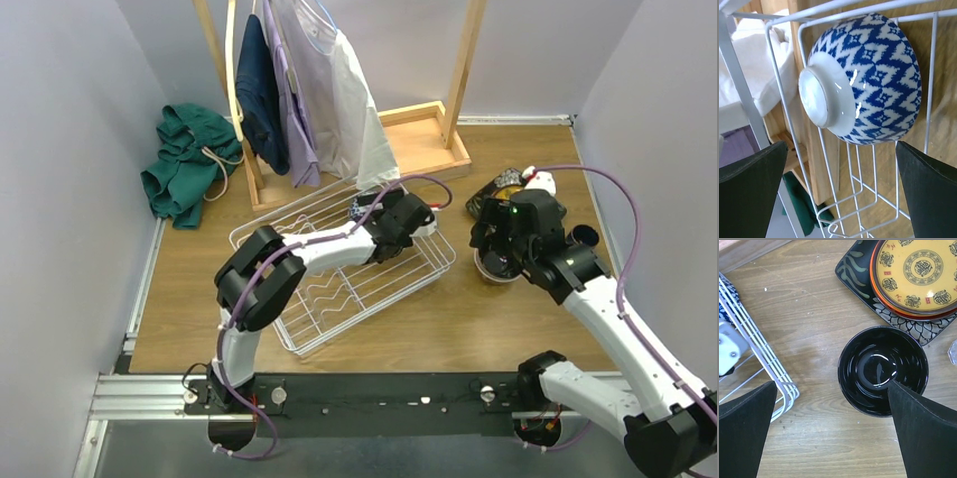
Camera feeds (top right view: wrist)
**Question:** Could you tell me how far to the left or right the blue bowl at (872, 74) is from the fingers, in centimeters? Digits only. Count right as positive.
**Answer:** 2.1

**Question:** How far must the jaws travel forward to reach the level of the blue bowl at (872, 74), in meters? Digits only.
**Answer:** 0.023

